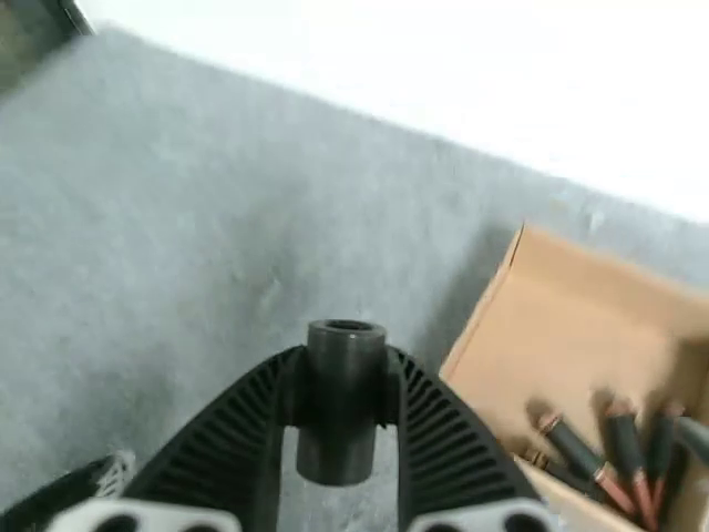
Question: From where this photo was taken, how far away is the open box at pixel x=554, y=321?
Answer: 0.361 meters

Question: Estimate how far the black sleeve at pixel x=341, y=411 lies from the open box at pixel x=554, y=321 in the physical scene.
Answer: 0.282 meters

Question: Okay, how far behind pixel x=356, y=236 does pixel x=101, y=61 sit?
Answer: 0.161 meters

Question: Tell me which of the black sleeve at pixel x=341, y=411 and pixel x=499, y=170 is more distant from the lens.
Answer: Pixel x=499, y=170

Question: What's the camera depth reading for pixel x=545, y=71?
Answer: 0.367 meters

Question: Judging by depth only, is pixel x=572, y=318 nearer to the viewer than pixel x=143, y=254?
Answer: Yes

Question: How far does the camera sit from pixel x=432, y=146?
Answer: 0.461 meters

